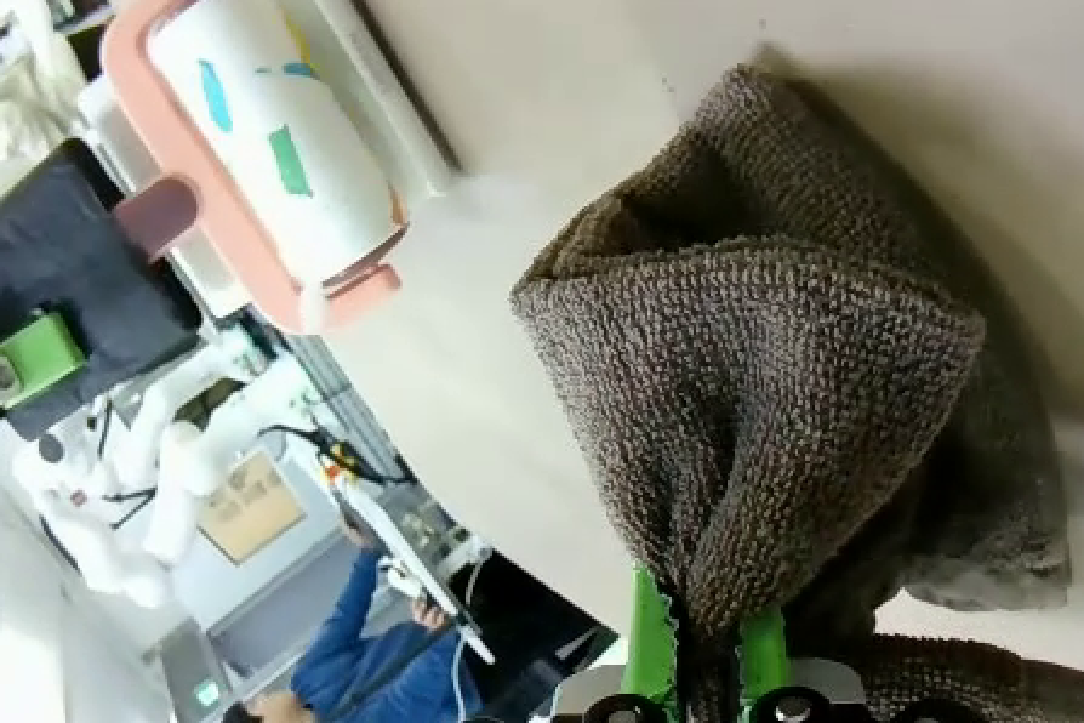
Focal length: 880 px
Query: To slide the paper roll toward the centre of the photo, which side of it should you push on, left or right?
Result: left
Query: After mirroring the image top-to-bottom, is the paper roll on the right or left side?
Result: left
